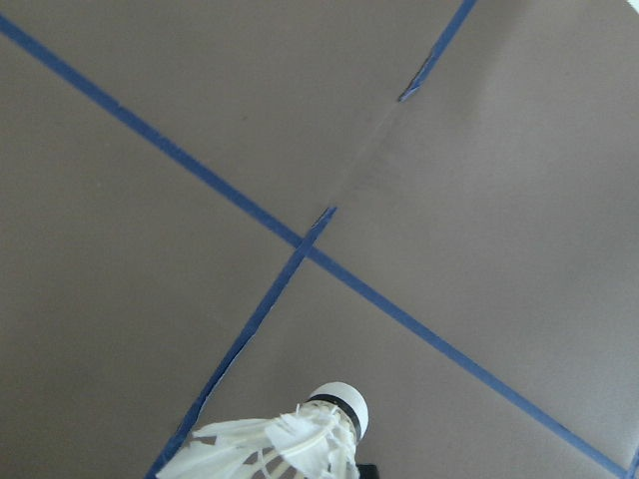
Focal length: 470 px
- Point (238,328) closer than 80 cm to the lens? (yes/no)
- Yes
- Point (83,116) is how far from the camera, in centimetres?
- 36.2 cm, roughly.
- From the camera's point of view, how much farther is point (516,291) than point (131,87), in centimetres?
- Something like 7.0 cm.
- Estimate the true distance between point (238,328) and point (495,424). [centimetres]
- Straight line: 25.1 cm.
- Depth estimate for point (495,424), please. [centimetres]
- The depth is 42.9 cm.
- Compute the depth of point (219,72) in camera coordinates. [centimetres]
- Its depth is about 38.8 cm.
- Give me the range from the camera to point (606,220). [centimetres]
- It's roughly 46.7 cm from the lens.
